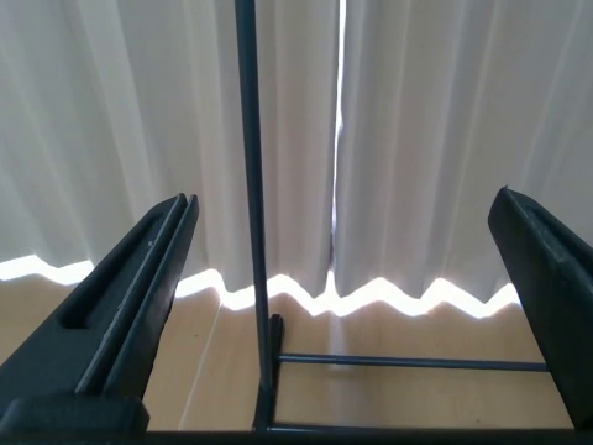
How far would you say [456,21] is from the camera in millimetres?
661

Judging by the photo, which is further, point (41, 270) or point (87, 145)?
point (41, 270)

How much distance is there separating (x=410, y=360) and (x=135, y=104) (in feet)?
2.661

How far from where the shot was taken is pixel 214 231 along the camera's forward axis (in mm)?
1018

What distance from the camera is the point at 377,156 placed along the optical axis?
835mm

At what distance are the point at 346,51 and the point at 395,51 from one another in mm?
93

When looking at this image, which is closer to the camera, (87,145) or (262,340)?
(262,340)

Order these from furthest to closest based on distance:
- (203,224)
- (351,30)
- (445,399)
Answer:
(203,224), (445,399), (351,30)

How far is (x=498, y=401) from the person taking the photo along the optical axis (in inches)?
31.93

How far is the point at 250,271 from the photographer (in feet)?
3.443

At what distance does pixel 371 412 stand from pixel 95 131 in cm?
84.7

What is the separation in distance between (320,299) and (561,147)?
25.28 inches

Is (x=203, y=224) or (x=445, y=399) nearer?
(x=445, y=399)

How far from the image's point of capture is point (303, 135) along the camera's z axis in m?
0.836

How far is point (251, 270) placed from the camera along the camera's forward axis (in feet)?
3.442

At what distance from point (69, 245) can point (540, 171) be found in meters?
1.170

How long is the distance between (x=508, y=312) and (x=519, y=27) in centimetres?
66.7

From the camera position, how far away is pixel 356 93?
2.456 feet

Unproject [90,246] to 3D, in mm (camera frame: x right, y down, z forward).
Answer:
(-544, 64, 1078)

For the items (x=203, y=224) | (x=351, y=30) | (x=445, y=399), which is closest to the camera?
(x=351, y=30)

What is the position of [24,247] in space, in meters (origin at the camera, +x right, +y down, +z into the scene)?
(-0.760, 0.071, 1.140)

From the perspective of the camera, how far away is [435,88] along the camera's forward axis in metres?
0.735

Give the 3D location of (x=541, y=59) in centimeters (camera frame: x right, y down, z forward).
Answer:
(43.1, -28.6, 68.2)
